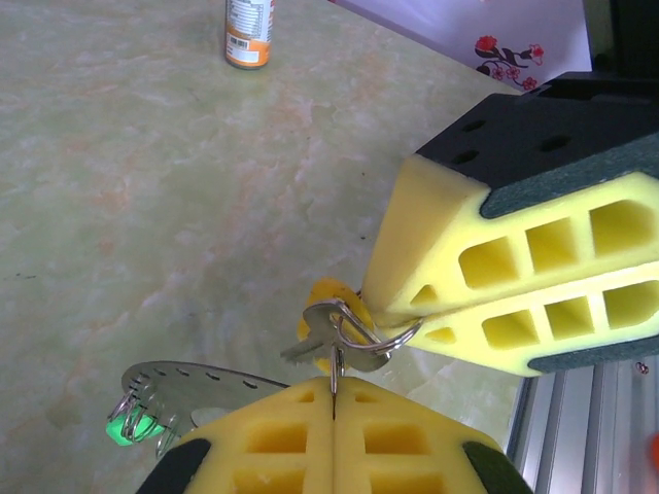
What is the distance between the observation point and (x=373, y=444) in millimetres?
72

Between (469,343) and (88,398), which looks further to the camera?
(88,398)

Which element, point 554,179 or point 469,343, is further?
point 469,343

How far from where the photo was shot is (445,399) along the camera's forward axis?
0.28 metres

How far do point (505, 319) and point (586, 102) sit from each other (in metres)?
0.05

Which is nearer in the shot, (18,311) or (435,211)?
(435,211)

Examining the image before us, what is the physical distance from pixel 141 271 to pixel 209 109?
0.21 m

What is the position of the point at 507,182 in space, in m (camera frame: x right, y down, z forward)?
(0.031, -0.011, 0.071)

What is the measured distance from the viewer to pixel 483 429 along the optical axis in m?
0.27

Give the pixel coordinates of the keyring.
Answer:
[191, 386]

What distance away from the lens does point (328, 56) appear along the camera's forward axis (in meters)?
0.55

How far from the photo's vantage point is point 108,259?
29.2cm

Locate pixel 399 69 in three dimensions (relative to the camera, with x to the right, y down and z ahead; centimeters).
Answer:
(9.7, -24.9, 56.6)

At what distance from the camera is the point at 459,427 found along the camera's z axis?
0.225 feet

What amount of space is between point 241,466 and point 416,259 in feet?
0.16

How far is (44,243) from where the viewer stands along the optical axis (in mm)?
289

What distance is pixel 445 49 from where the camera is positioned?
2.208 ft

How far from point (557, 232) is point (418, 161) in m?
0.04
